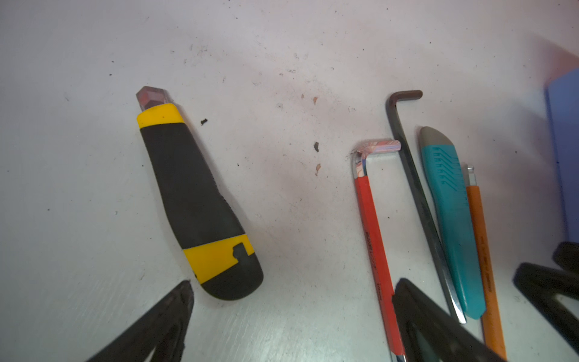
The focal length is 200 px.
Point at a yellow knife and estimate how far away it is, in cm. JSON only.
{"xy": [194, 201], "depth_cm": 13.5}
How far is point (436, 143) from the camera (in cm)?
19.2
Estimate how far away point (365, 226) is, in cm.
16.9
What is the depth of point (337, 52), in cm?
21.2
